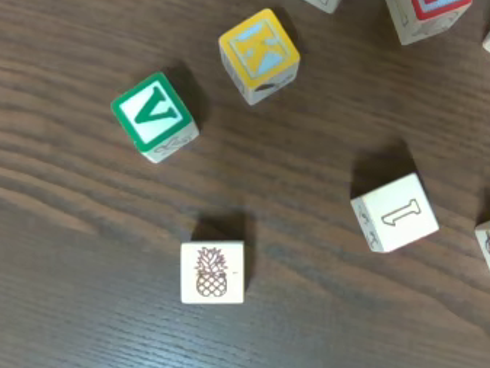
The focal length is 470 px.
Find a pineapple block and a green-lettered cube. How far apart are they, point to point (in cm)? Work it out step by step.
Pineapple block: at (213, 258), depth ≈ 22.8 cm
Green-lettered cube: at (151, 111), depth ≈ 22.8 cm
Gap in the image plane ≈ 7.7 cm
Depth gap = 22.8 - 22.8 = 0.0 cm
Distance = √(gap in the image plane² + depth gap²) = √(7.7² + 0.0²) = 7.7 cm
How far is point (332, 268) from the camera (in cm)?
25.9
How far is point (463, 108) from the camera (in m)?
0.260
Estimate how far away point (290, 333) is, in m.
0.259
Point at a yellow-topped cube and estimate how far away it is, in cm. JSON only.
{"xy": [260, 58], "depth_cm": 22.9}
